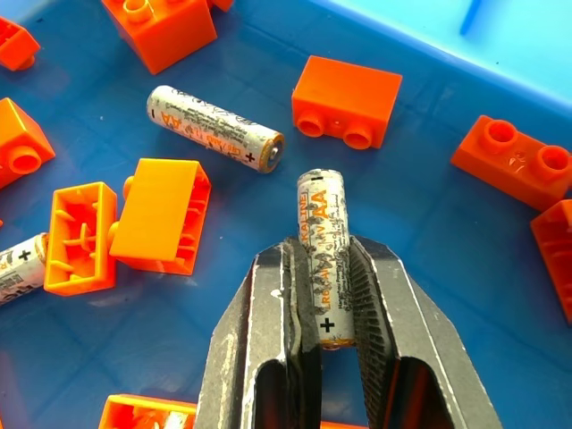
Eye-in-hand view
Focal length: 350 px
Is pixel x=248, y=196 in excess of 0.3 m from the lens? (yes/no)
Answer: no
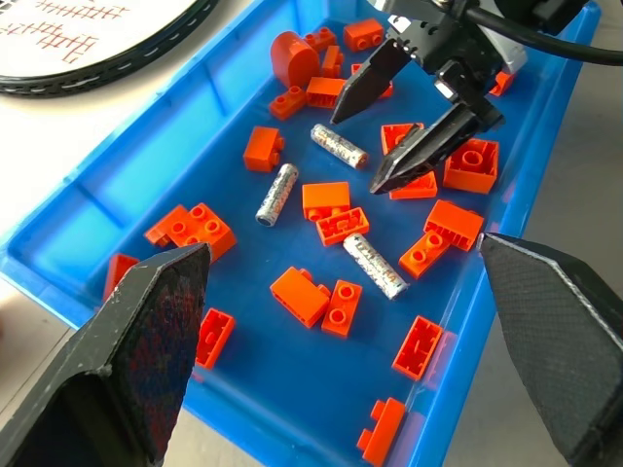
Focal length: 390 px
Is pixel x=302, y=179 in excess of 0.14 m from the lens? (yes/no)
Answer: yes
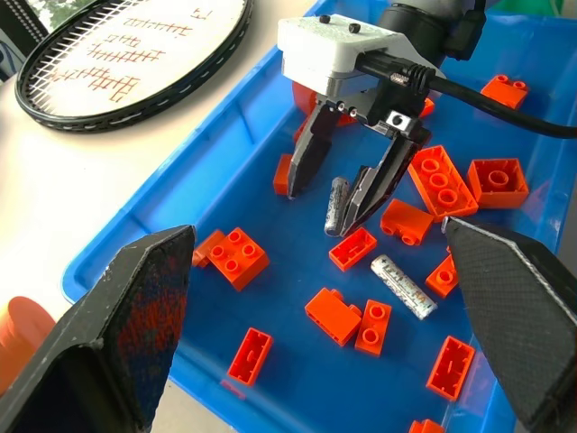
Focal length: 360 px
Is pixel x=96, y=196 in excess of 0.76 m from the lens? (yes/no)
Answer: no
